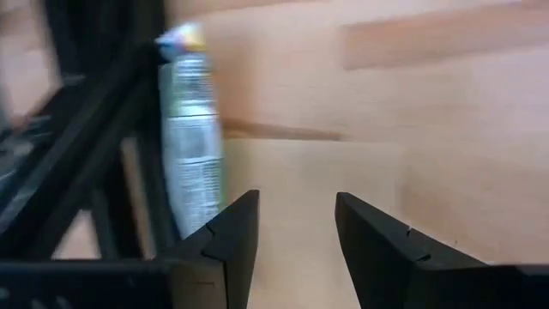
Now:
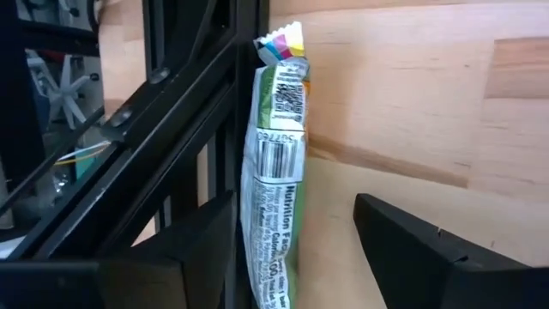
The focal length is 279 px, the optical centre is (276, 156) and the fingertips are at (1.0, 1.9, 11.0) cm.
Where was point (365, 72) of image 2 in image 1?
[258, 59]
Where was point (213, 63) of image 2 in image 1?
[122, 66]
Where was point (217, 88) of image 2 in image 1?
[128, 88]
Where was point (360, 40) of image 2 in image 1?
[249, 33]
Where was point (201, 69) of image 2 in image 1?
[112, 71]
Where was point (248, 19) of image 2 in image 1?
[147, 22]
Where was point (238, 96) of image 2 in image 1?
[149, 91]
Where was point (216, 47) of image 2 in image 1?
[123, 50]
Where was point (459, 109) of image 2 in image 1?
[330, 81]
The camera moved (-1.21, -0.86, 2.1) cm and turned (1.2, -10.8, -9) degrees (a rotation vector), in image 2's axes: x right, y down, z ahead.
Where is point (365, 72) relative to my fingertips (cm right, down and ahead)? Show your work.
Match in image 1: (258, 59)
Lens distortion: small
With the camera's turn undone = (258, 59) rotated by (-1.2, 10.8, 9) degrees = (326, 67)
Disparity in x = 326 - 365 = -39 px
Pixels from centre = 326 - 276 = 50 px
Depth = (focal length * move right - pixels from centre * move ahead) / disparity = (279 * (-1.21) - 50 * 2.1) / (-39) = (-337.59 - 105) / (-39) = -442.59 / (-39) = 11.3 cm
Right of the camera = (x - centre x) * depth / focal length = (365 - 276) * 11.3 / 279 = 3.6 cm
Down from the camera = (y - centre y) * depth / focal length = (72 - 156) * 11.3 / 279 = -3.4 cm
Offset = (right, down, depth) - fingertips = (3.6, -3.4, 11.3) - (1.0, 1.9, 11.0) = (2.6, -5.3, 0.3) cm
If I closed now, would that point be between the fingertips? no
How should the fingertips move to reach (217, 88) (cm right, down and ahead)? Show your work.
Match in image 1: (128, 88)
Lens distortion: small, but the shift is too small to rely on once the turn is undone
Estimated depth ≈ 11.9 cm
Right of the camera = (x - centre x) * depth / focal length = (217 - 276) * 11.9 / 279 = -2.5 cm
Down from the camera = (y - centre y) * depth / focal length = (88 - 156) * 11.9 / 279 = -2.9 cm
Offset = (right, down, depth) - fingertips = (-2.5, -2.9, 11.9) - (1.0, 1.9, 11.0) = (-3.5, -4.8, 0.9) cm
If I closed now, would that point be between the fingertips? no
